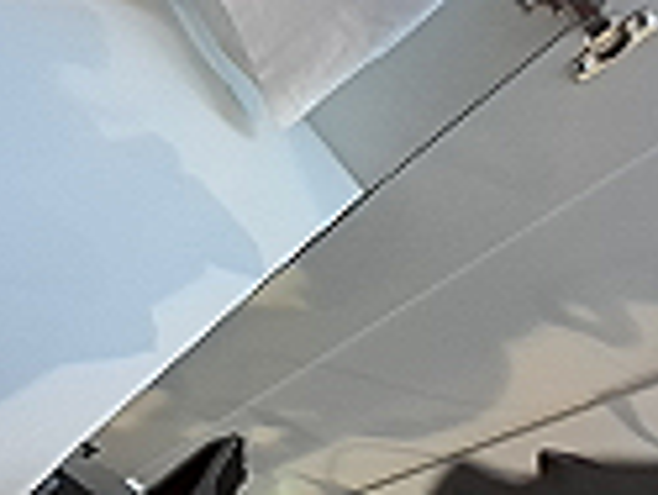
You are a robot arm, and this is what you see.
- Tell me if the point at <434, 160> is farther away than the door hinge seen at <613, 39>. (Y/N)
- Y
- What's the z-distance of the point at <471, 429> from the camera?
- 48.0 cm
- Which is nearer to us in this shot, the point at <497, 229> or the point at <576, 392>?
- the point at <497, 229>
